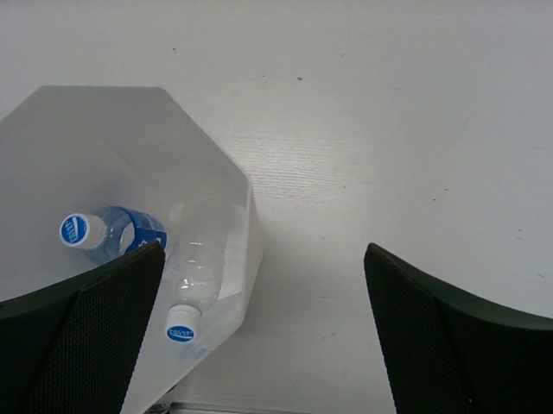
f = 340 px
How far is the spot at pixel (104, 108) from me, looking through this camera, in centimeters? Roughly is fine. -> In this image, the depth of the spot at pixel (104, 108) is roughly 25 cm.
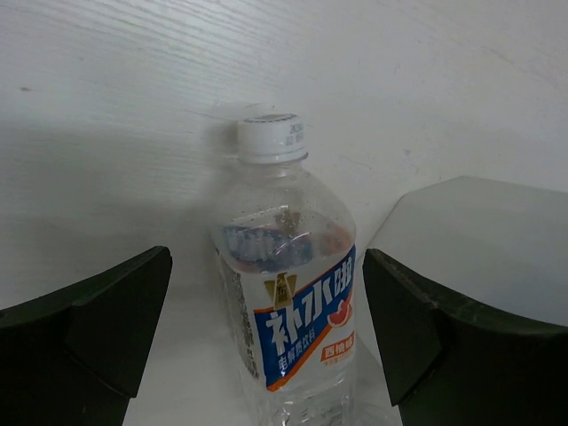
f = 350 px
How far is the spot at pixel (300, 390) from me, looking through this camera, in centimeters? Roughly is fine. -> In this image, the depth of the spot at pixel (300, 390) is roughly 18 cm.
